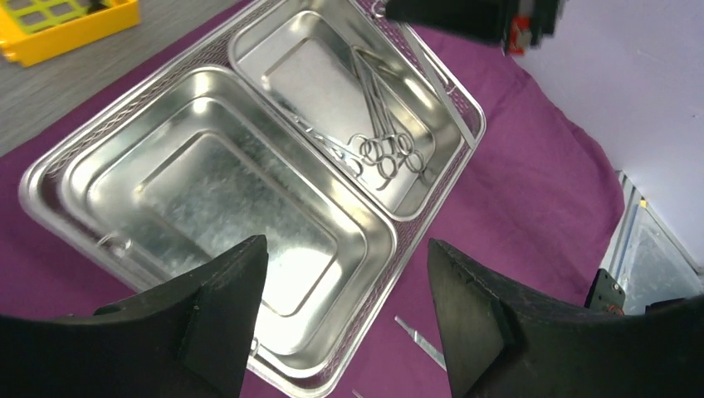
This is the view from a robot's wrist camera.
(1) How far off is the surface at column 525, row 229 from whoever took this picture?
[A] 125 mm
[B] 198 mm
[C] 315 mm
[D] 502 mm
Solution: [D]
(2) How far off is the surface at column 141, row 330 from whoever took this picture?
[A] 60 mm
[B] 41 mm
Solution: [A]
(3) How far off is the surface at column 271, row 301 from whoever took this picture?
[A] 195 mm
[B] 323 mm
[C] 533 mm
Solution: [B]
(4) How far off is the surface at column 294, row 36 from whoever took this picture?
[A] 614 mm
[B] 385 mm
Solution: [B]
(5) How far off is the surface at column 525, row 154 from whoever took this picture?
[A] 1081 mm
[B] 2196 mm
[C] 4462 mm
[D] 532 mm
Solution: [D]
